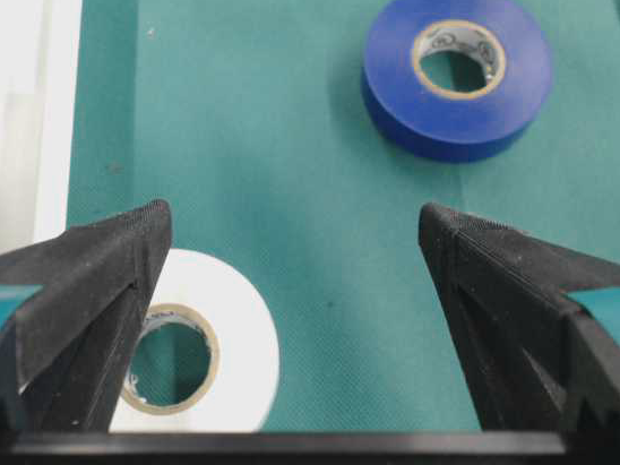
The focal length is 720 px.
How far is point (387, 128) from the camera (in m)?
0.285
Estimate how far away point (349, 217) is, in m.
0.277
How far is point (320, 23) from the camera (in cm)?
31.2
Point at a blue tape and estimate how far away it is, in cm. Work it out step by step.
Location: (441, 125)
Edges: (363, 72), (550, 72)
Apparent size = 550 - 363 = 187 px
Real size: about 7.3 cm
Depth = focal length * real size / apparent size = 720 * 7.3 / 187 = 28.1 cm
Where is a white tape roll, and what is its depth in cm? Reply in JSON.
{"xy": [200, 292], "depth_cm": 24.8}
